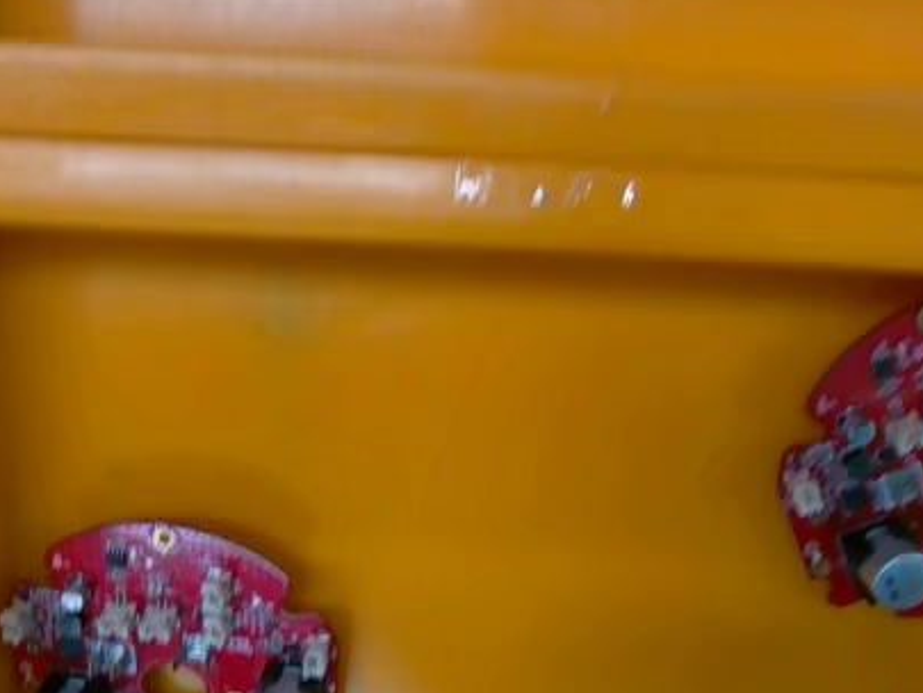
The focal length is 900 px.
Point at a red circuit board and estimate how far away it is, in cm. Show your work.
Location: (142, 600)
Endpoints: (14, 653), (336, 653)
Span in pixels = 336 - 14 = 322 px
Actual span ≈ 9.1 cm
Depth = focal length · actual span / span in pixels = 900 · 9.1 / 322 = 25.4 cm
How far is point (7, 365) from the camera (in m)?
0.231
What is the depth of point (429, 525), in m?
0.242
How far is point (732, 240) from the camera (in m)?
0.156
